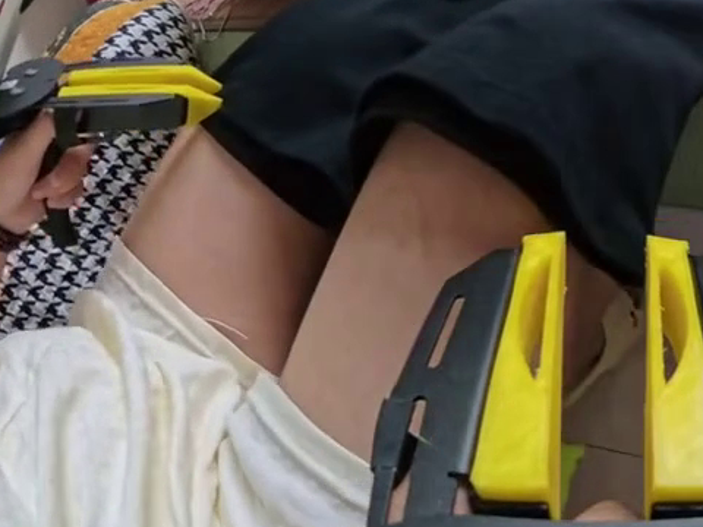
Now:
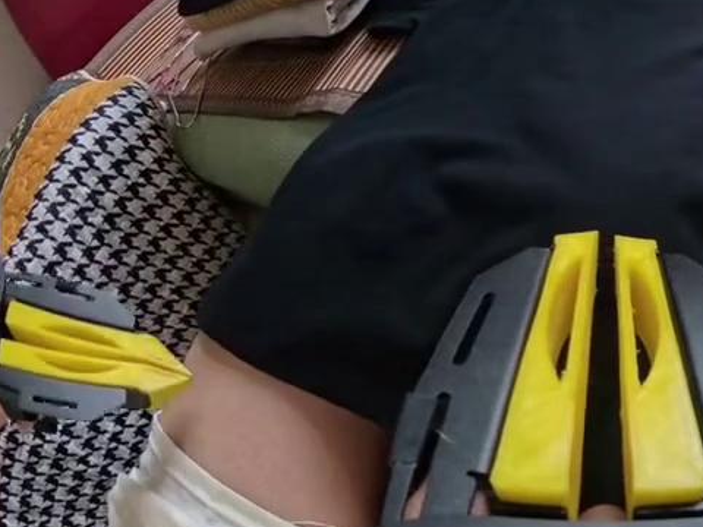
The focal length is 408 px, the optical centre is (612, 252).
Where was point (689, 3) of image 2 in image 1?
out of view
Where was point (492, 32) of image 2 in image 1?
out of view
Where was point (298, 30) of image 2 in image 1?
out of view
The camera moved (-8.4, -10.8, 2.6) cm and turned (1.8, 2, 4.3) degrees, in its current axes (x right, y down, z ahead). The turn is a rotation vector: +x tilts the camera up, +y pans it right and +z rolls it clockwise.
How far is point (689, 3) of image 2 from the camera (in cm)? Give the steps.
Match in image 1: out of view, so can't triangulate
Estimated depth ~ 47.7 cm
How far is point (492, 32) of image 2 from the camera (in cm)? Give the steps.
Match in image 1: out of view, so can't triangulate
Estimated depth ~ 44.6 cm
